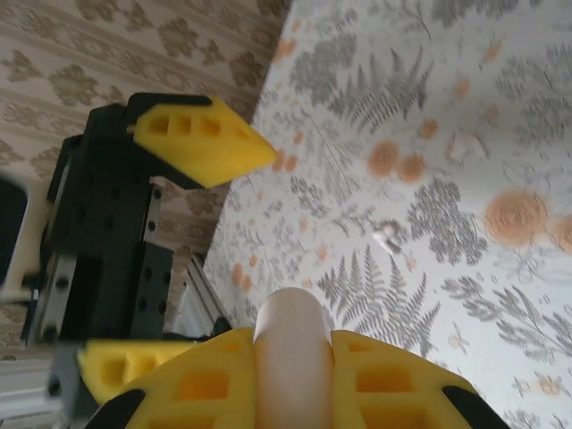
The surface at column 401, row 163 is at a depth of 0.348 metres.
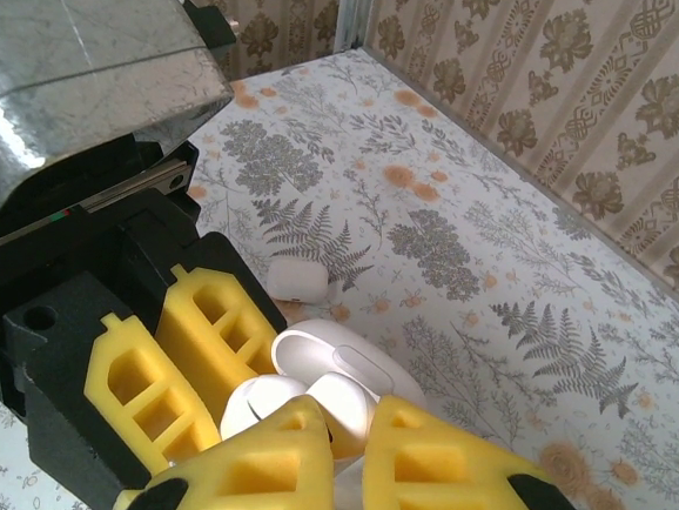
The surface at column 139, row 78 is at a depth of 0.067 metres.
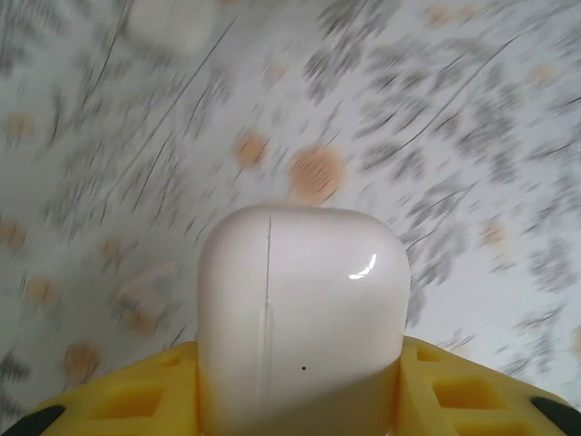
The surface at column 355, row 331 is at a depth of 0.072 metres.
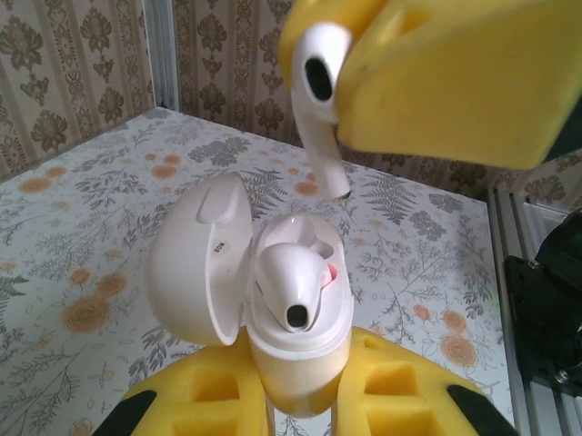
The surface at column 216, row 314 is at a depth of 0.060 metres.
